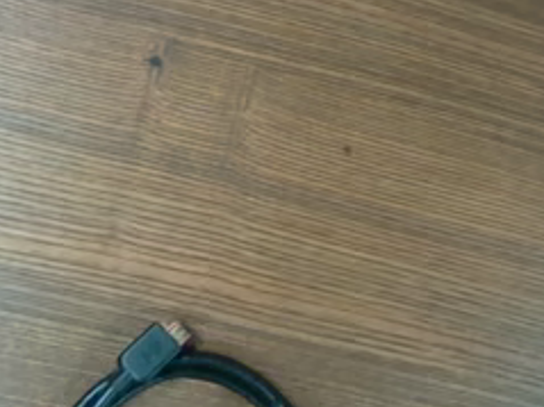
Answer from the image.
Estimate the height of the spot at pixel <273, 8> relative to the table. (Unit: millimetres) 0 mm
